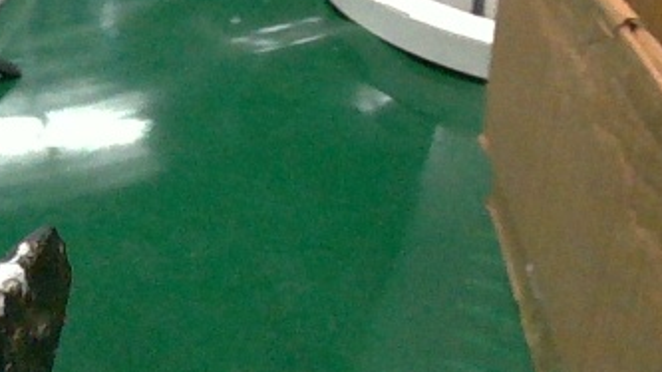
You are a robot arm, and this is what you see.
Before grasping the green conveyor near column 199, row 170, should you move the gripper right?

No

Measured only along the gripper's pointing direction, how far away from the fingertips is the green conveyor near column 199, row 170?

Approx. 350 millimeters.

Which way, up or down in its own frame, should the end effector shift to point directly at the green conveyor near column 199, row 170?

Down.

